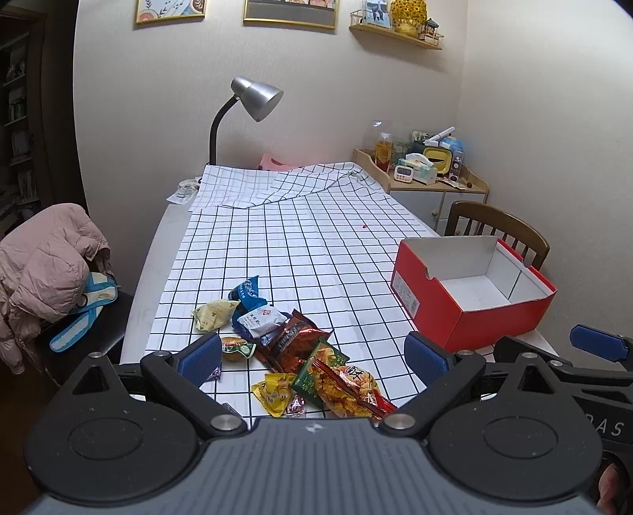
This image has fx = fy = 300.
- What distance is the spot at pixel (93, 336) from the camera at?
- 744 mm
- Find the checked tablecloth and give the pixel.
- (301, 246)
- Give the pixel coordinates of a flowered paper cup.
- I don't see any flowered paper cup in this image.
